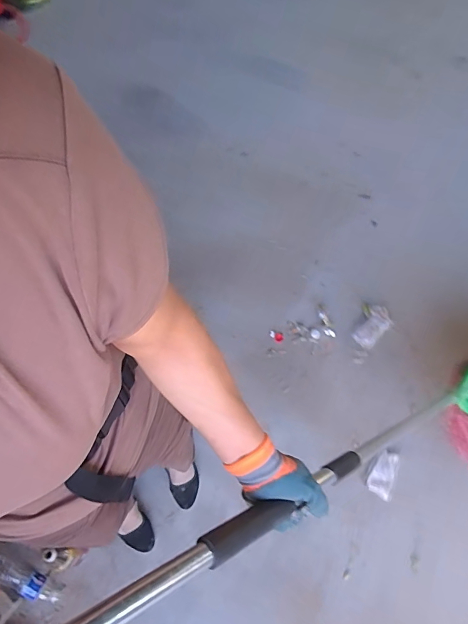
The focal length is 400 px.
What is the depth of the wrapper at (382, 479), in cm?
132.0
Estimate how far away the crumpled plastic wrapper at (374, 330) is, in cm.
155.4
